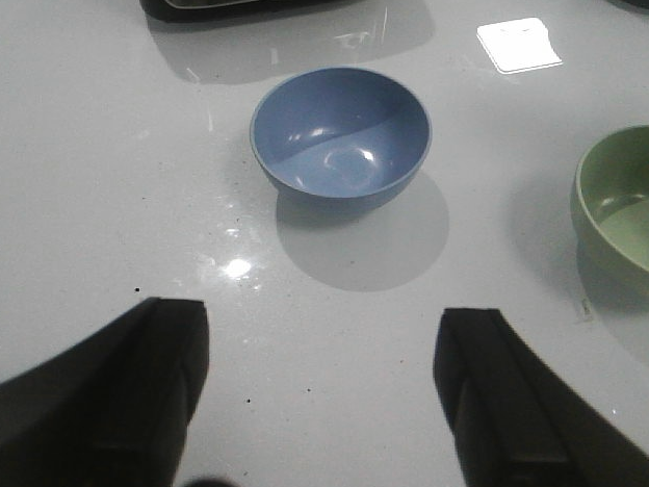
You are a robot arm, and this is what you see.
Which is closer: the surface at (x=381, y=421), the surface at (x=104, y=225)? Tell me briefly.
Looks like the surface at (x=381, y=421).

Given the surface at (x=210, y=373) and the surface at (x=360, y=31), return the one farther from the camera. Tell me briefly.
Probably the surface at (x=360, y=31).

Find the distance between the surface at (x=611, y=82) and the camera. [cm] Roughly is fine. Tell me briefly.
47 cm or so.

